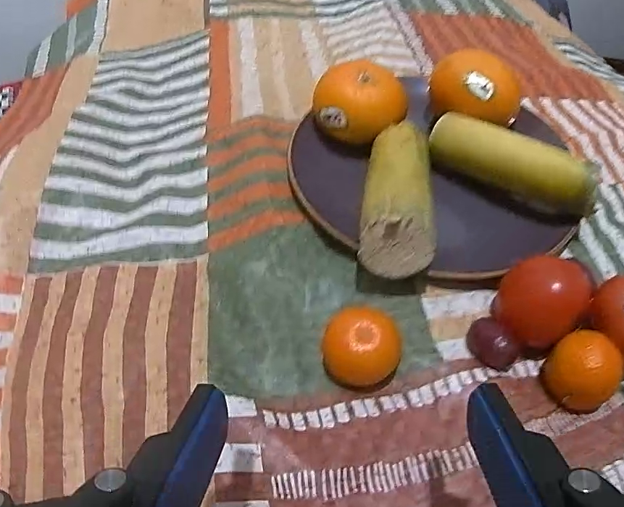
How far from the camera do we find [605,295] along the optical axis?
7.13 inches

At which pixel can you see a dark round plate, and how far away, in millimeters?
(480,238), 241 millimeters

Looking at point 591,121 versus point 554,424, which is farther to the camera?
point 591,121

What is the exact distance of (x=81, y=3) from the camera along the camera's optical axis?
465 millimetres

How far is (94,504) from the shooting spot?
2.57 inches

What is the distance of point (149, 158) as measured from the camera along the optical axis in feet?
1.03

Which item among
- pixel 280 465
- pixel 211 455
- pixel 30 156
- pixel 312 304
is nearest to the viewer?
pixel 211 455

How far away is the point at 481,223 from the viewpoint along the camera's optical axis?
0.822 feet

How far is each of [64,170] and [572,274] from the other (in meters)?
0.32

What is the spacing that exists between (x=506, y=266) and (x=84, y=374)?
22.3 cm

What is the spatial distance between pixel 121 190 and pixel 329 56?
23.7 cm

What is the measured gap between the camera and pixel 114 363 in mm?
198

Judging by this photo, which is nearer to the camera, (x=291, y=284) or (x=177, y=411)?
(x=177, y=411)

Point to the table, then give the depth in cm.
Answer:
(117, 215), 27.9 cm

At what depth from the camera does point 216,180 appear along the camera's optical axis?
0.962 ft

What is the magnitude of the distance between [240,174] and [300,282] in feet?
0.31

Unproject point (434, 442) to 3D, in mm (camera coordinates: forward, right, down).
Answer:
(170, 51, 80)

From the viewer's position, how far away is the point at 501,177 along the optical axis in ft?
0.80

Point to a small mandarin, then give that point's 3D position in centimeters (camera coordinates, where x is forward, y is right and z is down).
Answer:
[361,346], at (18.1, 2.0, 3.9)

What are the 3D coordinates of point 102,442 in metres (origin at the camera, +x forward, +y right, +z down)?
(0.172, -0.097, 0.083)
